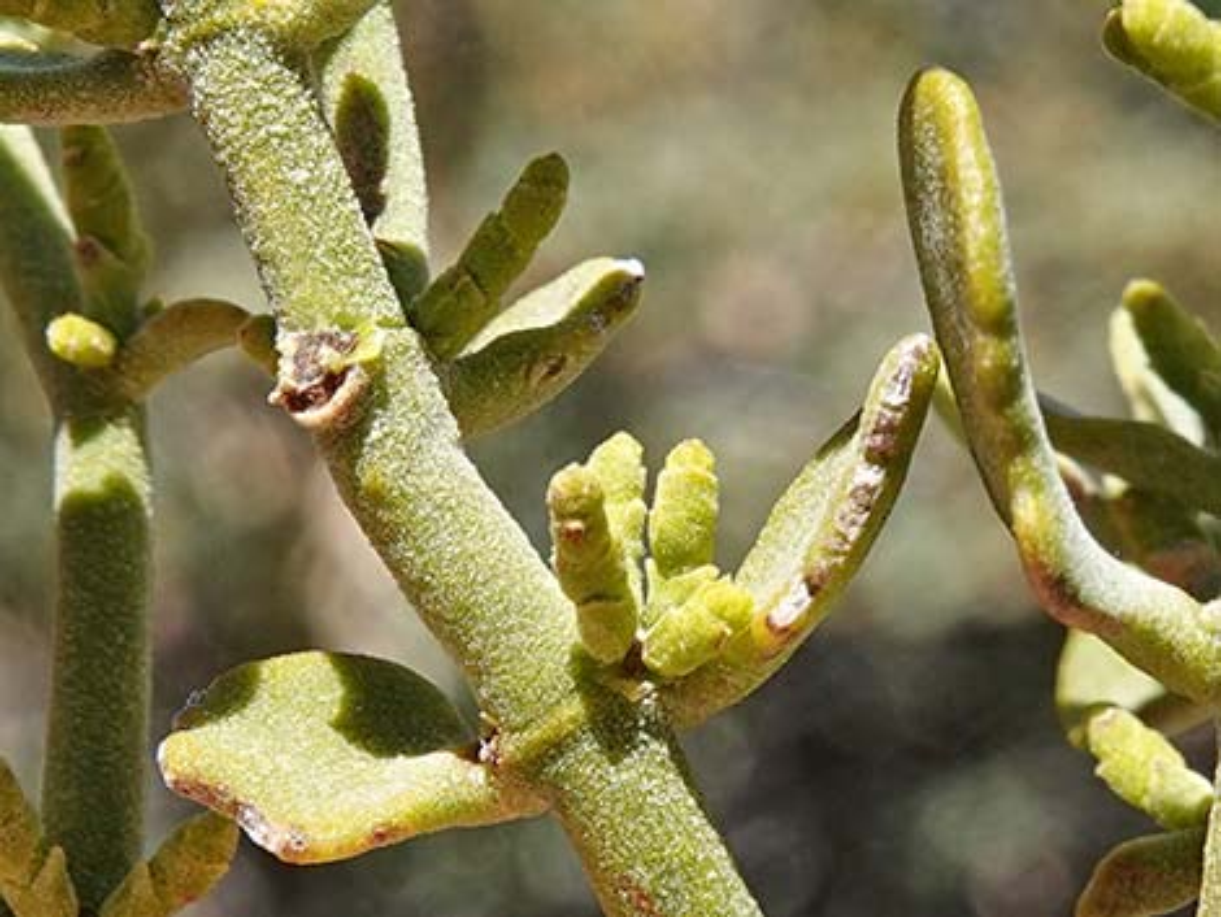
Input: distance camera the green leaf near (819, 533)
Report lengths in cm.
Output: 12
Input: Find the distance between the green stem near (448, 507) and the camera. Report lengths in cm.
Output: 12
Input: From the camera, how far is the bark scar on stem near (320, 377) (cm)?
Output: 12
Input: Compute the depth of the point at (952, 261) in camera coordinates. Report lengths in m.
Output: 0.11
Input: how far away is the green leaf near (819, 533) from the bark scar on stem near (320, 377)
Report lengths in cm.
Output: 2
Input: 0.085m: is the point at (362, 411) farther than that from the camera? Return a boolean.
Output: True
